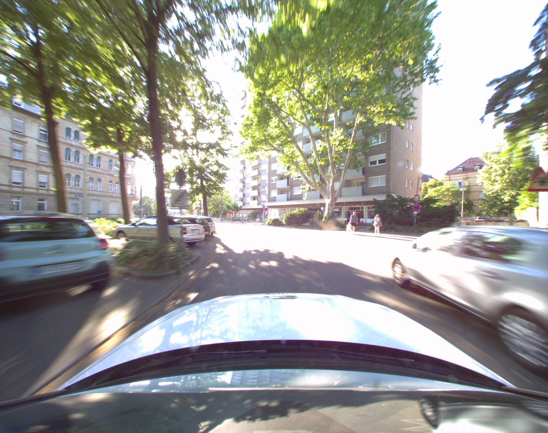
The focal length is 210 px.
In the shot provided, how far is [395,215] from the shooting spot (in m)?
18.4

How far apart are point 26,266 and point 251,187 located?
5710cm

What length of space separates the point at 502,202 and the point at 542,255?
66979 mm

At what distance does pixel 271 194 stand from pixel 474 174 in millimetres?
60232

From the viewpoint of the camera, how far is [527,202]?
30.0 m

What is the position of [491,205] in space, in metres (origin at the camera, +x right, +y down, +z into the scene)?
(51.46, -2.41, 49.41)

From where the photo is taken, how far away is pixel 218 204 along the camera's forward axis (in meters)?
77.6

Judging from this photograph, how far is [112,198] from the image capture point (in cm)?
4121

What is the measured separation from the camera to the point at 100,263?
369 cm

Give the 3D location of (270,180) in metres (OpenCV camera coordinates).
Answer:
(-1.50, -7.34, 43.92)

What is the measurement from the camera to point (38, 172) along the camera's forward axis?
30.3m

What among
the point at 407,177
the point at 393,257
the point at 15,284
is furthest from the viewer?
the point at 407,177

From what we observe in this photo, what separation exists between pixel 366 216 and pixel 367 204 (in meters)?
1.56

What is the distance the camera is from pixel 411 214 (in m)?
18.4

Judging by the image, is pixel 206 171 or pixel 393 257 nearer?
pixel 393 257

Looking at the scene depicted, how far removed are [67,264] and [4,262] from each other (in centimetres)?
62

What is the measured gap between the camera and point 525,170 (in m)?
46.0

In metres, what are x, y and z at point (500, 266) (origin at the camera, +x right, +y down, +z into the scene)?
(2.66, 0.60, 2.45)

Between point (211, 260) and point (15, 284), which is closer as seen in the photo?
point (15, 284)

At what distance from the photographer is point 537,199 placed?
92.9ft

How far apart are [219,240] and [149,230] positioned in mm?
4175

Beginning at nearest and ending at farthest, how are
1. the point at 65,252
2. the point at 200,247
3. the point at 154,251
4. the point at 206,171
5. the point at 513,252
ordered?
the point at 513,252
the point at 65,252
the point at 154,251
the point at 200,247
the point at 206,171

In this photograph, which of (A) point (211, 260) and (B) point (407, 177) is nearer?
(A) point (211, 260)
